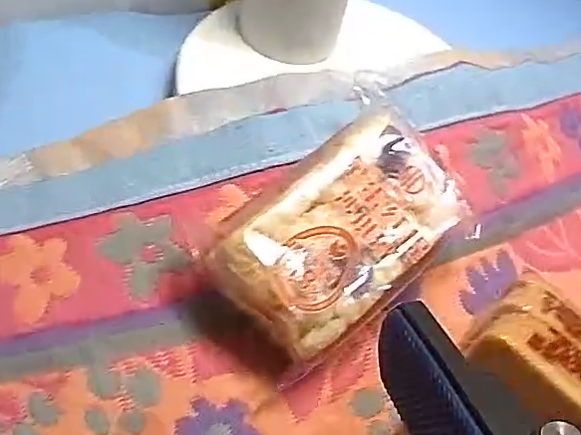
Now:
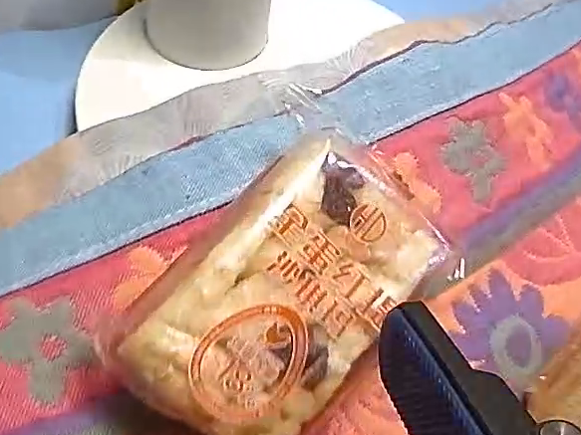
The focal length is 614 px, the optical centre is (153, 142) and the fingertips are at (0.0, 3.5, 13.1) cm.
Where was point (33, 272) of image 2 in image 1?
[138, 194]
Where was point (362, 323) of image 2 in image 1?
[399, 253]
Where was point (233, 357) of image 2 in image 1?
[303, 262]
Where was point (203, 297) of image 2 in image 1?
[284, 215]
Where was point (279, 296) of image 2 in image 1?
[341, 222]
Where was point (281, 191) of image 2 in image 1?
[350, 145]
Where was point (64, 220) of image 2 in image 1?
[164, 159]
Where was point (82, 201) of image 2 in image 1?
[180, 146]
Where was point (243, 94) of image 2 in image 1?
[317, 83]
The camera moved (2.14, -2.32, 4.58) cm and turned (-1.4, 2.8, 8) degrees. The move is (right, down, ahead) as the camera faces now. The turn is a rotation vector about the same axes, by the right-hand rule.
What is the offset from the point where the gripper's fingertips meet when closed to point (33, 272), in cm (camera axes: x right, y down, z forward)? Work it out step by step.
In image 1: (138, 194)
Lens distortion: small
Corrected for the turn = (138, 194) rotated by (1.4, -2.8, -8) degrees = (114, 183)
Parallax in y = 183 − 272 = -89 px
Pixels from centre = 183 − 142 = 41 px
Depth = (focal length × move down − pixels from centre × move ahead) ÷ parallax = (614 × (-2.32) − 41 × 4.58) ÷ (-89) = (-1424.48 − 187.78) ÷ (-89) = -1612.26 ÷ (-89) = 18.1 cm
Right of the camera ≈ -3.7 cm
Down from the camera ≈ 3.9 cm
Offset = (right, down, depth) − fingertips = (-3.7, 3.9, 18.1) − (0.0, 3.5, 13.1) = (-3.7, 0.4, 5.0) cm
Between the fingers? no
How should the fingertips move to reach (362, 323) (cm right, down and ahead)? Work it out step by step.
In image 1: (399, 253)
Lens distortion: large, but it has little effect on this depth
Corrected for the turn = (399, 253) rotated by (1.4, -2.8, -8) degrees = (376, 203)
Parallax in y = 203 − 323 = -120 px
Pixels from centre = 203 − 142 = 61 px
Depth = (focal length × move down − pixels from centre × move ahead) ÷ parallax = (614 × (-2.32) − 61 × 4.58) ÷ (-120) = (-1424.48 − 279.38) ÷ (-120) = -1703.86 ÷ (-120) = 14.2 cm
Right of the camera ≈ 5.2 cm
Down from the camera ≈ 4.5 cm
Offset = (right, down, depth) − fingertips = (5.2, 4.5, 14.2) − (0.0, 3.5, 13.1) = (5.2, 1.0, 1.1) cm
Between the fingers? no
